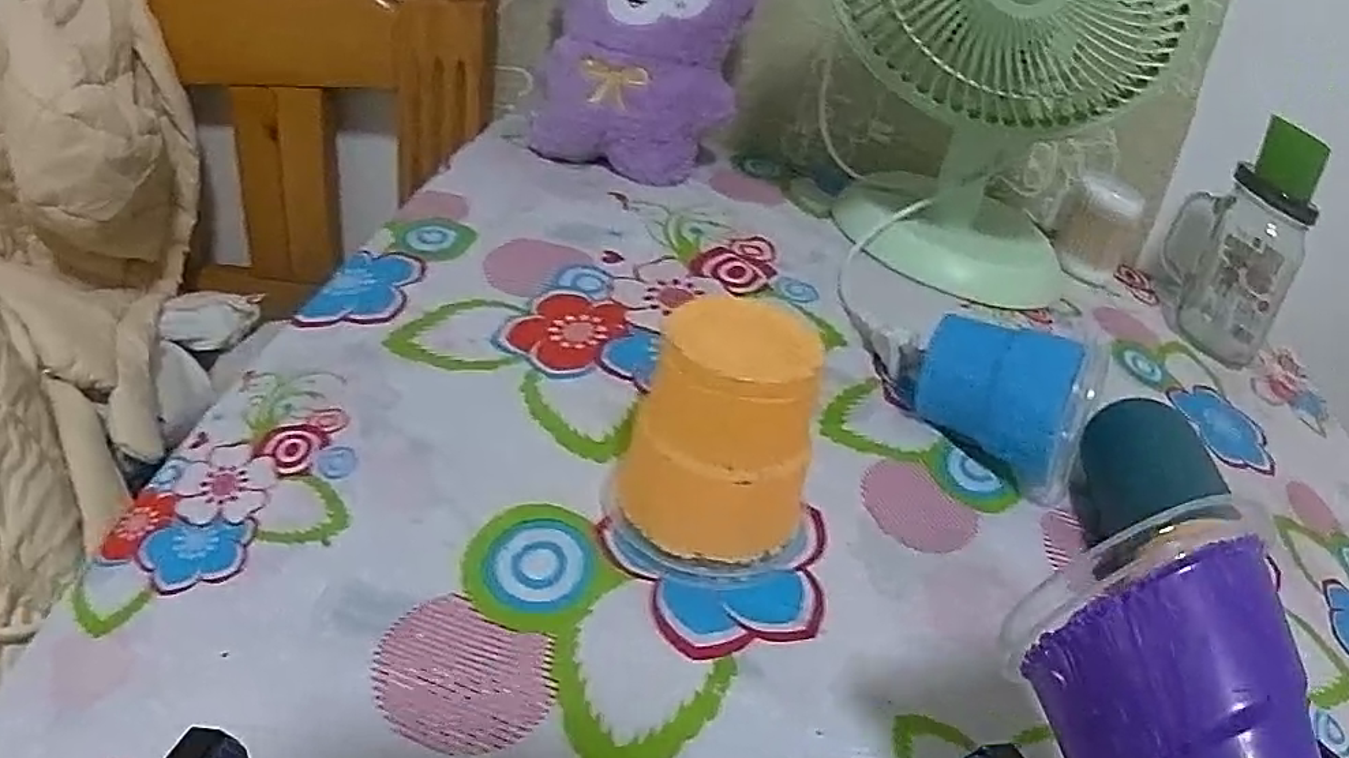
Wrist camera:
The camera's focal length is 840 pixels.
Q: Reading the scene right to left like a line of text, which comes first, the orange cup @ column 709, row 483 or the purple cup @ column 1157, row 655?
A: the purple cup
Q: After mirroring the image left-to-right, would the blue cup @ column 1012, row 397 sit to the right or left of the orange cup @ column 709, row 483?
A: left
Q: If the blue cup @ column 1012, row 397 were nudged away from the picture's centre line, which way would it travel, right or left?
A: right
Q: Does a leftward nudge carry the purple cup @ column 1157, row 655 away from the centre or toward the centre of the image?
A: toward the centre
